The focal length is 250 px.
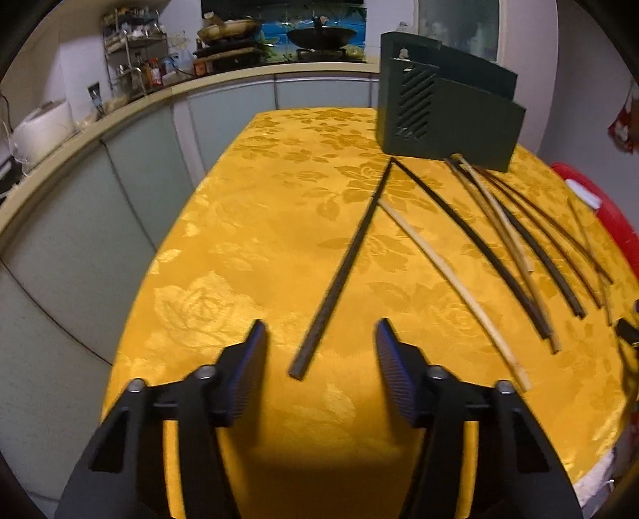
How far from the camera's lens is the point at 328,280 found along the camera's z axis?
15.0 cm

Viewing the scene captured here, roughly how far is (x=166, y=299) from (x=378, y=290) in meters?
0.137

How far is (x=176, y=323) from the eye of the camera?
0.422ft

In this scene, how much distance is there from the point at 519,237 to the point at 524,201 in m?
0.101

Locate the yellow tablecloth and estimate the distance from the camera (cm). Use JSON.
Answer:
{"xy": [240, 240], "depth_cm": 17.7}

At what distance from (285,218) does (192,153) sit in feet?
3.277

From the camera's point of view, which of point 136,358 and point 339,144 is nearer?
point 136,358

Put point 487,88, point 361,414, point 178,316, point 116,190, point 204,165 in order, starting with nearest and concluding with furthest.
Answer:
point 361,414 → point 178,316 → point 487,88 → point 116,190 → point 204,165

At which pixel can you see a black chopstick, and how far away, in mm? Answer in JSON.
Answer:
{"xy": [347, 259], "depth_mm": 160}

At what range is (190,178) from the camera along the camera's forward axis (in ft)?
3.272

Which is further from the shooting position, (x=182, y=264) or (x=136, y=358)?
(x=182, y=264)

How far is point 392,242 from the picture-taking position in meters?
0.172

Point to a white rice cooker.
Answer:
(39, 124)

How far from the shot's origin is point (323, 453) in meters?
0.085

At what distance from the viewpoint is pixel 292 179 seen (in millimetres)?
235

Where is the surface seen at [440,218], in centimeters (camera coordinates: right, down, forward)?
(10.5, -4.0, 19.2)

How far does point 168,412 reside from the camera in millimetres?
62

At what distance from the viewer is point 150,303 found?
0.451ft

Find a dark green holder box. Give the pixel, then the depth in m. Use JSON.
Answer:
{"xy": [447, 120], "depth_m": 0.233}

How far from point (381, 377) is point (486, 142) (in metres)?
0.325

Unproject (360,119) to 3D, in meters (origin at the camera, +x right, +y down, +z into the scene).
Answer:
(0.078, -0.273, 0.397)
